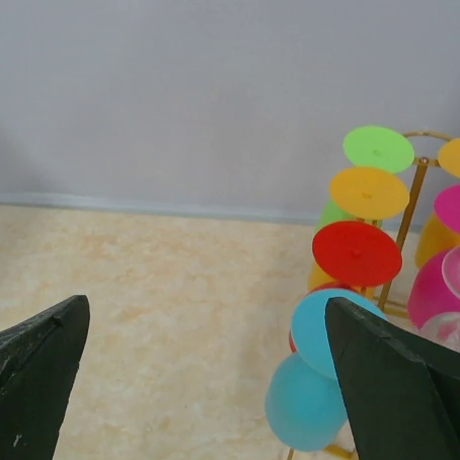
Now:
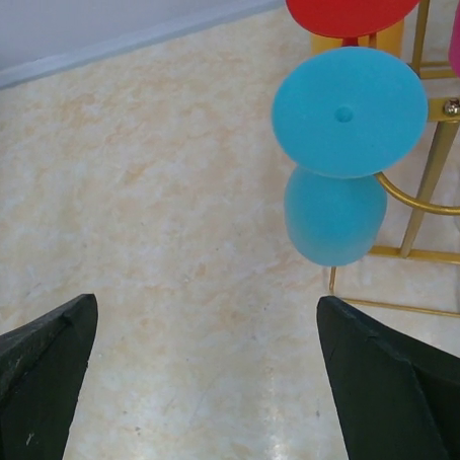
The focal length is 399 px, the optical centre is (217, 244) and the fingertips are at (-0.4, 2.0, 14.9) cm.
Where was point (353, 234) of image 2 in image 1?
[319, 425]
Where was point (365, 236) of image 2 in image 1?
[328, 431]
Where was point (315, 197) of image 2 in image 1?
[301, 385]
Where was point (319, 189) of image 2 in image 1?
[306, 380]
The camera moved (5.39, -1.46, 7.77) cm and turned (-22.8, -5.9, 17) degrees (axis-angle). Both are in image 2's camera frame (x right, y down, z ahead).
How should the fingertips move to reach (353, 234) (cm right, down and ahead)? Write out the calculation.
Same point in image 1: (319, 425)
Lens distortion: too large to triangulate
Depth by eye: about 27.6 cm
Right of the camera = (x - centre x) * depth / focal length = (353 - 217) * 27.6 / 399 = 9.4 cm
Down from the camera = (y - centre y) * depth / focal length = (234 - 244) * 27.6 / 399 = -0.7 cm
From the fingertips = (right, down, depth) - fingertips = (9.4, -0.7, 27.6) - (-0.4, 2.0, 14.9) = (9.8, -2.7, 12.7) cm
Between the fingers? no
